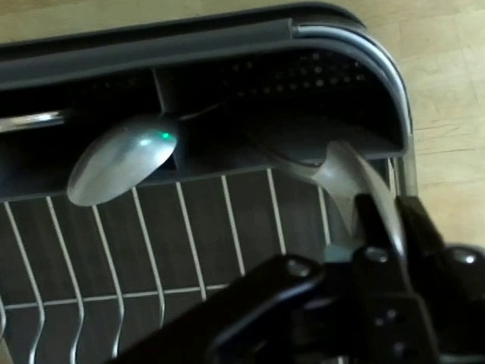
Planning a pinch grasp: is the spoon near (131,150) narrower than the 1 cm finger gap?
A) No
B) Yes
A
